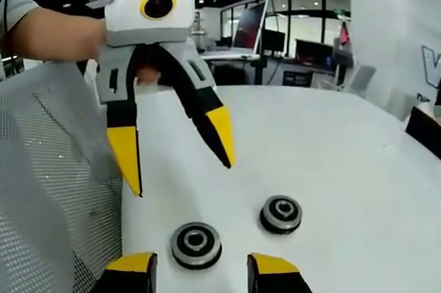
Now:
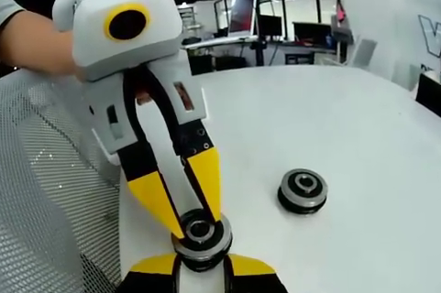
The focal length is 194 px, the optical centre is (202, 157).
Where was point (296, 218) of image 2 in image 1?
[273, 237]
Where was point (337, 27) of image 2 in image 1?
[339, 49]
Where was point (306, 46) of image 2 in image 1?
[306, 65]
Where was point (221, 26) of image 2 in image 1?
[224, 34]
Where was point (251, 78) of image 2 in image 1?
[249, 95]
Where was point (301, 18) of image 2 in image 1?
[304, 36]
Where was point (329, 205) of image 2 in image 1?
[303, 228]
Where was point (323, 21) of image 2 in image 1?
[325, 41]
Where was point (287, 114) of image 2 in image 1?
[277, 140]
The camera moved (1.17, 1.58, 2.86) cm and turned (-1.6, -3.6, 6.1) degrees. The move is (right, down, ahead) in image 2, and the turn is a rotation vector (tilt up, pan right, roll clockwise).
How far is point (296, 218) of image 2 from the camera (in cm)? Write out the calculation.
Same point in image 1: (273, 237)
Lens distortion: too large to triangulate
Depth by eye ≈ 14.0 cm
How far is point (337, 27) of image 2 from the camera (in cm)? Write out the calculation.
Same point in image 1: (339, 49)
Lens distortion: too large to triangulate
Depth by eye ≈ 141.0 cm
